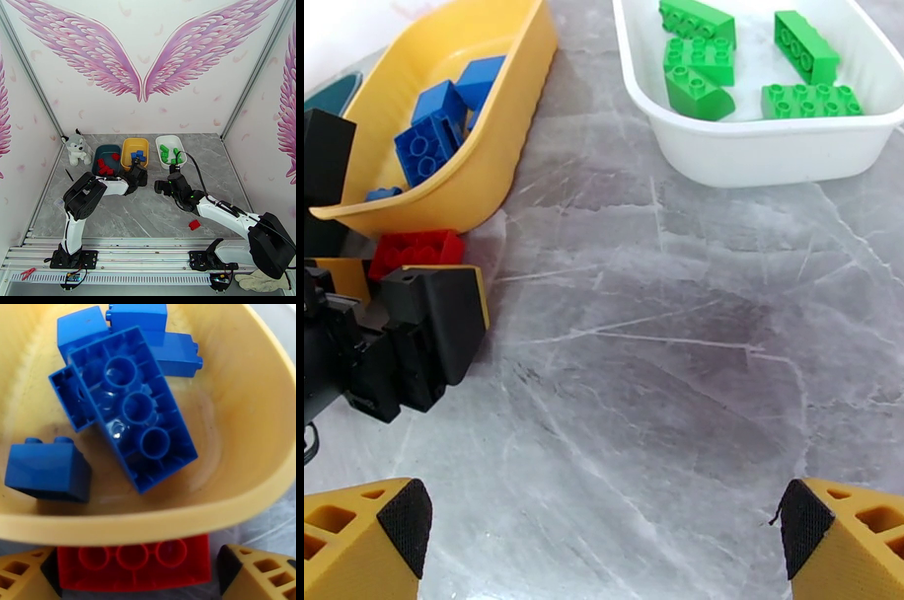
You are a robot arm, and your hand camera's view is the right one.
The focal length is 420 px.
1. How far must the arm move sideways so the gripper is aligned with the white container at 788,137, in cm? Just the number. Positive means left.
-8.2
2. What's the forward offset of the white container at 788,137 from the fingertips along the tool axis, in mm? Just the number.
120
